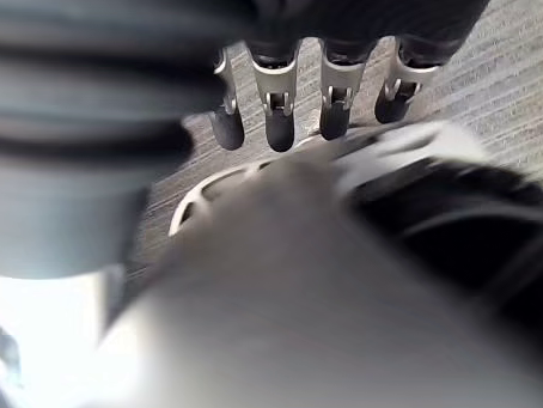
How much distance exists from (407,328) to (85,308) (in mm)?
61

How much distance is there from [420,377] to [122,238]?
0.190 feet

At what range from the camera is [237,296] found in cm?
9.2

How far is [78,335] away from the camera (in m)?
0.076

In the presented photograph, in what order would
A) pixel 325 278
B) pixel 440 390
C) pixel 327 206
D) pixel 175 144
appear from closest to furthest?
pixel 440 390
pixel 175 144
pixel 325 278
pixel 327 206

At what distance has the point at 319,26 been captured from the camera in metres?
0.090

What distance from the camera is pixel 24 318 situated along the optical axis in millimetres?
73

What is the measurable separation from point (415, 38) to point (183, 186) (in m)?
0.648

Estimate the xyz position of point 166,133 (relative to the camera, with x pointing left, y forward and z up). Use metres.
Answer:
(0.019, 0.065, 0.012)

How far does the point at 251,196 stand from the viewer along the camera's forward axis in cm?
14.5

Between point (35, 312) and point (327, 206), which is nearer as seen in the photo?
point (35, 312)

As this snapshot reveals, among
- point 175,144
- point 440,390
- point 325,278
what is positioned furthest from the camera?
point 325,278

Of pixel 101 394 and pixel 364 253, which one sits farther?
pixel 364 253

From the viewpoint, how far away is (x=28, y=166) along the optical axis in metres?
0.071

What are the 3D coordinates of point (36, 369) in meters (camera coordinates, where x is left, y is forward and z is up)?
(0.050, 0.077, -0.035)

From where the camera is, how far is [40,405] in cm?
7.8

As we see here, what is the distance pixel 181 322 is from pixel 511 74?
614 millimetres

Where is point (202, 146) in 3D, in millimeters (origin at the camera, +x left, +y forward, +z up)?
(130, 693, 109)

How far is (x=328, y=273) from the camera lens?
0.092 meters

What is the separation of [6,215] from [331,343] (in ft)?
0.231

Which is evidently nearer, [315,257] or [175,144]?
[175,144]

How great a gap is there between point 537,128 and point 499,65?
0.108 metres

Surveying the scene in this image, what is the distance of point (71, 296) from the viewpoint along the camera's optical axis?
7.1 cm
